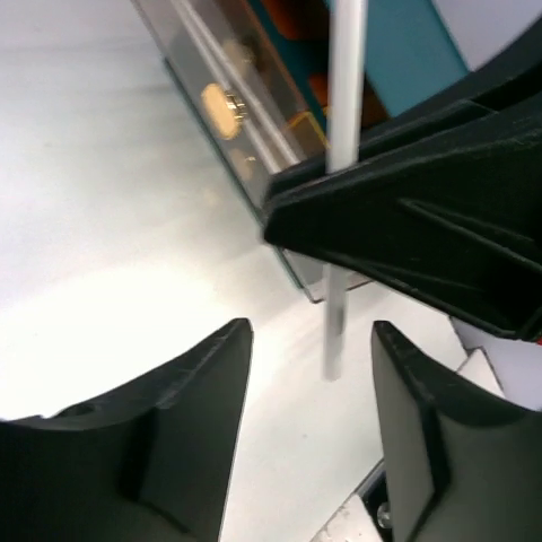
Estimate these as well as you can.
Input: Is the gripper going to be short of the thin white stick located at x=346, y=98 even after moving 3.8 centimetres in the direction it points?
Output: no
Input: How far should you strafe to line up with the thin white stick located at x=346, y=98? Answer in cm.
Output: 1 centimetre to the right
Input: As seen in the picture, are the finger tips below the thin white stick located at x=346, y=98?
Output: yes
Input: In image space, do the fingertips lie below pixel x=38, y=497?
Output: no
